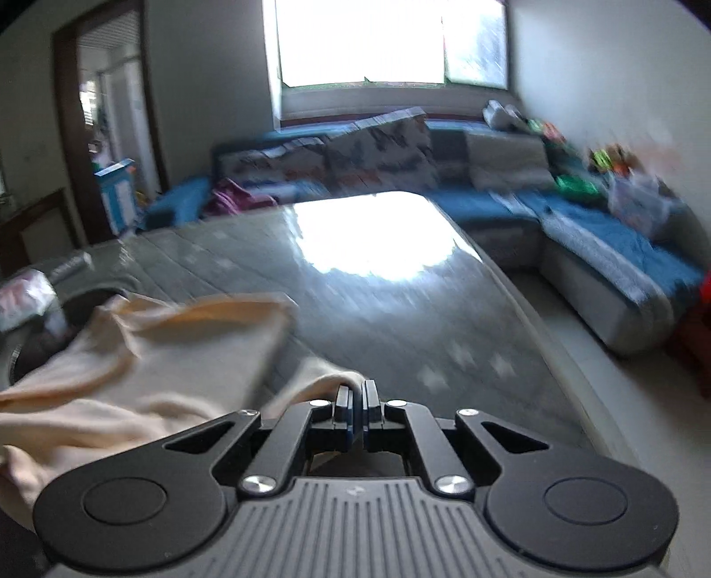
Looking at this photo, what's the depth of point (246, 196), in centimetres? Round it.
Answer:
150 centimetres
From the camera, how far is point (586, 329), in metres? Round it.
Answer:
1.23 metres
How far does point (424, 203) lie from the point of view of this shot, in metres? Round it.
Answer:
0.60 metres
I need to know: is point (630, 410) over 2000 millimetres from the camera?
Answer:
no
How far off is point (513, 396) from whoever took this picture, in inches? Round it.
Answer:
9 inches
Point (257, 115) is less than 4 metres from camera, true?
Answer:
yes
